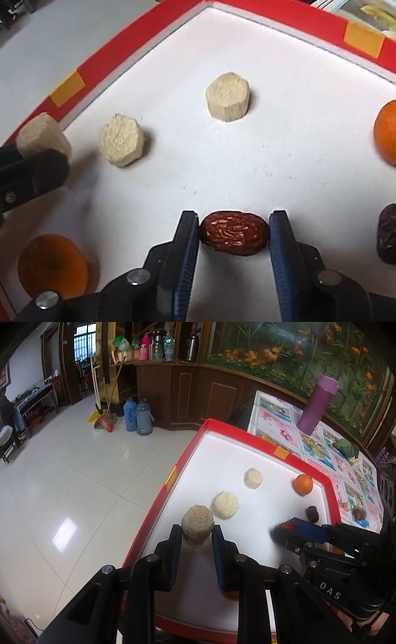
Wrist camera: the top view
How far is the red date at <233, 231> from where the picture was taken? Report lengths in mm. 117 millimeters
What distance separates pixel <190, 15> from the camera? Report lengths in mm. 222 millimeters
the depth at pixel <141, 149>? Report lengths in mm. 162 millimeters
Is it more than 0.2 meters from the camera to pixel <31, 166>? no
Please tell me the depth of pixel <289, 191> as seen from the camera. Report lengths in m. 0.138 meters
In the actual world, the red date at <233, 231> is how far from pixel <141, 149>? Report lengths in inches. 2.8 inches
